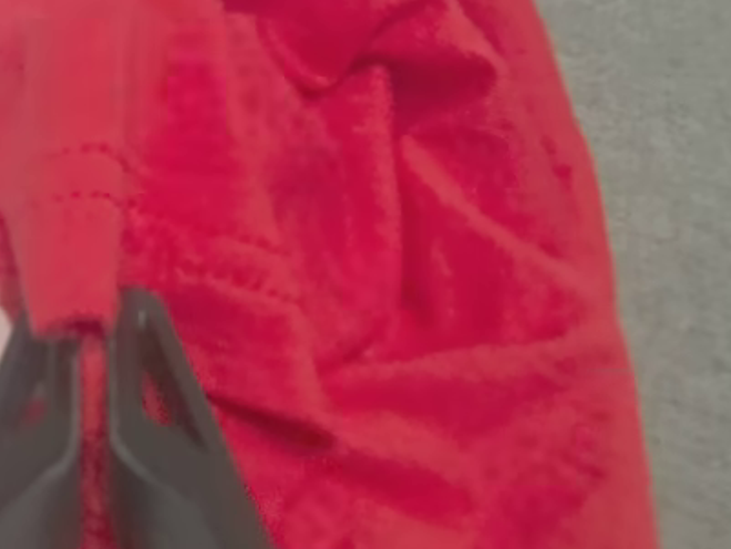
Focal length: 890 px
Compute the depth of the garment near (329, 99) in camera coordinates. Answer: 5.6 inches
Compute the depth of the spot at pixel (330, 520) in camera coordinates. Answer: 4.3 inches
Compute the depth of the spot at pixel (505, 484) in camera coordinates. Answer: 4.8 inches
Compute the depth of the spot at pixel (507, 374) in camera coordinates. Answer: 4.9 inches
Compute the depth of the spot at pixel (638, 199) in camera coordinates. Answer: 7.2 inches
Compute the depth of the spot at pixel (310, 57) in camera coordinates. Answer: 5.6 inches
